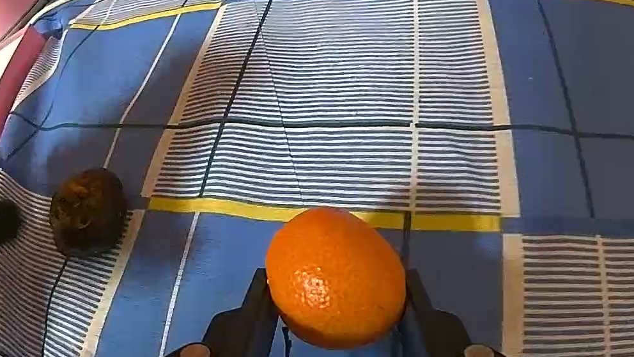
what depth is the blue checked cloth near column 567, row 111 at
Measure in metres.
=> 0.16 metres
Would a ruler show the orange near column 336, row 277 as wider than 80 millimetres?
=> No
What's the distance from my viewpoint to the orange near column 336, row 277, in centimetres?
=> 9 centimetres
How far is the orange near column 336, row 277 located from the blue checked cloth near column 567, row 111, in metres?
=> 0.14 metres
